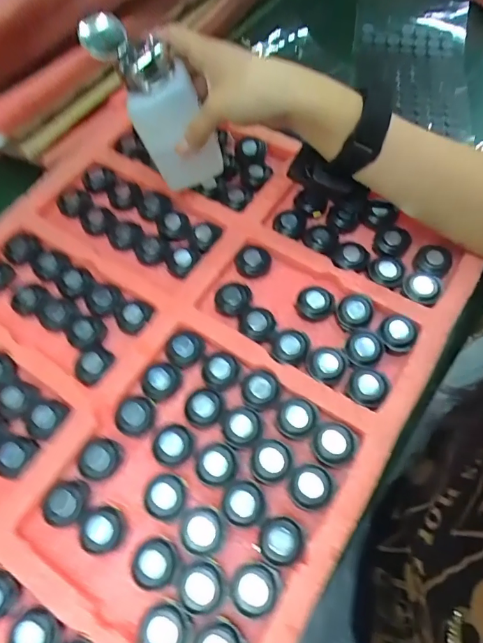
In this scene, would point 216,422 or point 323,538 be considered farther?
point 216,422

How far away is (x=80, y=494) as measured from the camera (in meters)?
0.283

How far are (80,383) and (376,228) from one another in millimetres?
277

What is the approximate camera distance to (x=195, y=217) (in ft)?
1.291

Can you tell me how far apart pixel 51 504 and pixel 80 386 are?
82 millimetres

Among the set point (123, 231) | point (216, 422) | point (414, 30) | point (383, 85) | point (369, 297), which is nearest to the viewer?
point (216, 422)

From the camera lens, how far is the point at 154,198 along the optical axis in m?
0.392

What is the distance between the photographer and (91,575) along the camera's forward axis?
270 millimetres

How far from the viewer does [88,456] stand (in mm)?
289

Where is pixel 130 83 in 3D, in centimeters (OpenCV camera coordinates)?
(-8.2, -17.5, 31.3)

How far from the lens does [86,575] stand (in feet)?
0.885

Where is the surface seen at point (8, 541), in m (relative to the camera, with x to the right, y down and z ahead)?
(-0.147, 0.139, 0.268)

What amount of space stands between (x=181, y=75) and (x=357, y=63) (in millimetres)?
319

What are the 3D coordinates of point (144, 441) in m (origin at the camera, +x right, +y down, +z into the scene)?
(-0.069, 0.085, 0.302)

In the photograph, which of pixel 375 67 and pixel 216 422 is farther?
pixel 375 67

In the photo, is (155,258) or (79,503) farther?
(155,258)

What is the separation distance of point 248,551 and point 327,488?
64 mm

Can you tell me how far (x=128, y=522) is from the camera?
281 millimetres

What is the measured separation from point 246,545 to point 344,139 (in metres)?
0.289

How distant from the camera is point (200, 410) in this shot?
303 millimetres

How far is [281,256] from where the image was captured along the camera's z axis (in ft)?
1.190

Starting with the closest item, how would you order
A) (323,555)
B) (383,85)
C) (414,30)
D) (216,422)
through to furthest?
(323,555) < (216,422) < (414,30) < (383,85)

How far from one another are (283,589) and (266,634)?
2.4 centimetres
